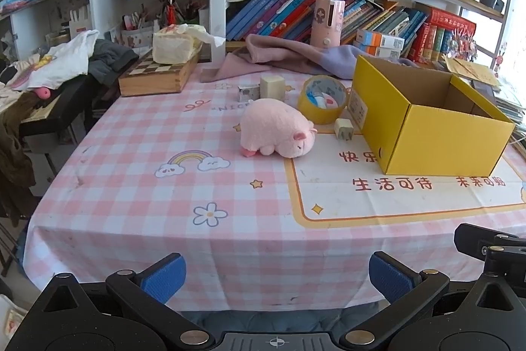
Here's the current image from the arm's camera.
With respect to the open yellow cardboard box at (429,130), the cream block at (273,88) is positioned to the left in the frame.
Distance to the camera of the small silver box at (248,92), compared with the open yellow cardboard box at (429,130): farther.
The pink plush pig sits, compared with the wooden chess box at (157,75), to the right in the photo.
Vertical direction of the white charger plug from the pink cloth at (278,56) in the frame: down
the location of the wooden chess box at (157,75) relative to the small silver box at (248,92), in camera left/right, up/down, forward/back: 20.2 centimetres to the left, 5.4 centimetres up and 0.2 centimetres back
Against the cream block at (273,88), in depth from the camera, the open yellow cardboard box at (429,130) is closer.
